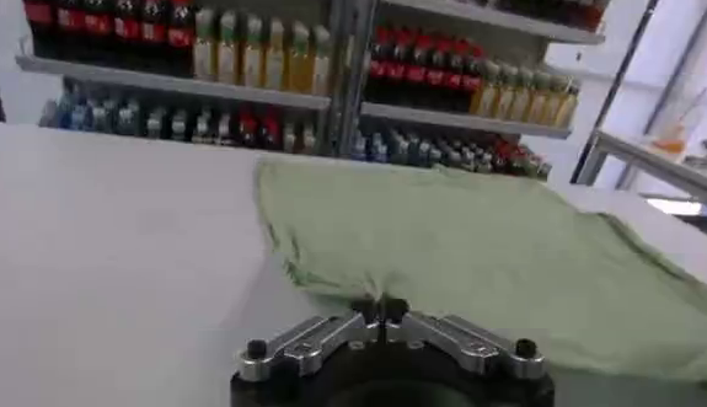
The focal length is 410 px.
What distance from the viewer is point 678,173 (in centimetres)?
119.0

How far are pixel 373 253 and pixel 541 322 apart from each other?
0.188 meters

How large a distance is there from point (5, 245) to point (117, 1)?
1044 mm

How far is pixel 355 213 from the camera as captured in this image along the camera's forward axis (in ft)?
1.779

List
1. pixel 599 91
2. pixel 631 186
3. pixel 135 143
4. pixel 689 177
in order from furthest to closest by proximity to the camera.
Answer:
pixel 631 186
pixel 599 91
pixel 689 177
pixel 135 143

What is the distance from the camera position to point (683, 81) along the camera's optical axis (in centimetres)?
237.8

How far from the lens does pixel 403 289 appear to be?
0.411 metres

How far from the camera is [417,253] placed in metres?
0.482

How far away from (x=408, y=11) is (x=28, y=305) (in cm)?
155.1

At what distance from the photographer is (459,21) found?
1.635 meters

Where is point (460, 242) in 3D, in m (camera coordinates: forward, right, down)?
(0.525, 0.139, 0.051)

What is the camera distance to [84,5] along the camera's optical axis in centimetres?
111.8

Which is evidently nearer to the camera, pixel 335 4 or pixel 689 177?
pixel 689 177

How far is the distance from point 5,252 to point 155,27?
103.1 centimetres

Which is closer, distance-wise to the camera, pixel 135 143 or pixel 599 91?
pixel 135 143

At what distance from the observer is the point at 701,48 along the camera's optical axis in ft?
7.571

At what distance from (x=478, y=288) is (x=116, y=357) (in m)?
0.342

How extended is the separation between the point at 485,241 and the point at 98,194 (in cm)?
47.7

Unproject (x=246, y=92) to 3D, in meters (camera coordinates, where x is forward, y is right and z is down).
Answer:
(1.280, -0.337, -0.348)

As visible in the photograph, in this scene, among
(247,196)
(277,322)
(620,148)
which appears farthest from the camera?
(620,148)

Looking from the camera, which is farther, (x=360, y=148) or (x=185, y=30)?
(x=360, y=148)

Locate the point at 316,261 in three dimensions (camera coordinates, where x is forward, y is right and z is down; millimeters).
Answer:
(424, -38, 60)

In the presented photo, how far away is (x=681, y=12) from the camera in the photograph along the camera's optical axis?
221.8 centimetres
